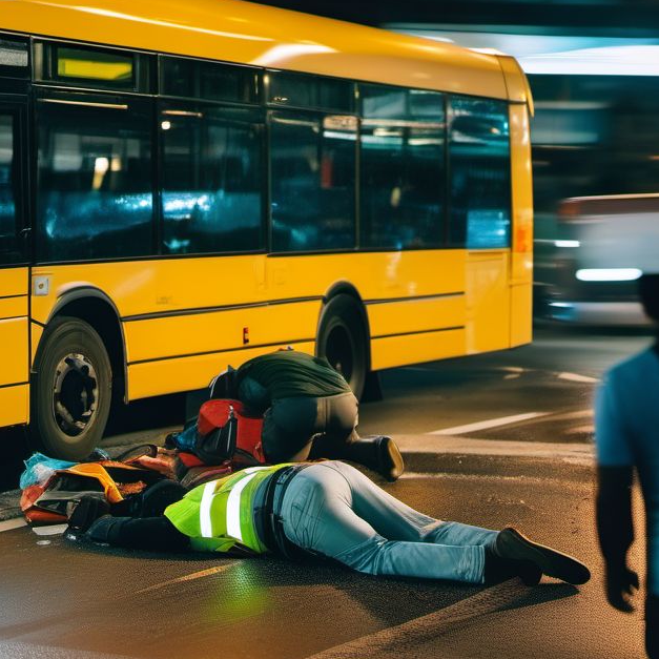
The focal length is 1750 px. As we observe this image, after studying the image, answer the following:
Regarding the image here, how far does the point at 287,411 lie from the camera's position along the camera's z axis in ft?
30.8

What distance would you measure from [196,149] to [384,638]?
6632mm

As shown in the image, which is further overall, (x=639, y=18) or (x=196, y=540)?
(x=639, y=18)

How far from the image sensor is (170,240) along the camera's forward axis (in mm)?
12452

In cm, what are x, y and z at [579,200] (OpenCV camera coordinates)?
(264, -136, 1850)

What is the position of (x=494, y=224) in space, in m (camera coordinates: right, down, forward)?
(1.61, -1.03, 17.10)

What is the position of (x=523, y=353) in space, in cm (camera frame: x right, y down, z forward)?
(239, 30, 2152)

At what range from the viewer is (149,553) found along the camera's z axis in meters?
8.71

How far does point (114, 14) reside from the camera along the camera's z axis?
11845mm

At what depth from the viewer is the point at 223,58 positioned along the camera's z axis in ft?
42.8

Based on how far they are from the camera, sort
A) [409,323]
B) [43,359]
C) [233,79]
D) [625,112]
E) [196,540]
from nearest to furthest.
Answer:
[196,540] → [43,359] → [233,79] → [409,323] → [625,112]

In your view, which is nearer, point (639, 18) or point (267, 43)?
point (267, 43)

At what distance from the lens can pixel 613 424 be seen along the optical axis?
3.72 meters

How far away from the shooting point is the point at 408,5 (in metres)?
31.9

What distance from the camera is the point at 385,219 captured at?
15.3 metres

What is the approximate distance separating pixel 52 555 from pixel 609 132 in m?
19.8

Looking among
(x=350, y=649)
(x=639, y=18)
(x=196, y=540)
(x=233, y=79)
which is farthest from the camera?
(x=639, y=18)

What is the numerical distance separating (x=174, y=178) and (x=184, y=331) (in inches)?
43.2

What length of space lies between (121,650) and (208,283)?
252 inches

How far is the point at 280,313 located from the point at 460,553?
6.29 meters

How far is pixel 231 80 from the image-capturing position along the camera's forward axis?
43.3ft

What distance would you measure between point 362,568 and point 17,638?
1676 mm

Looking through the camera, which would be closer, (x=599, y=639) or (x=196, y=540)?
(x=599, y=639)
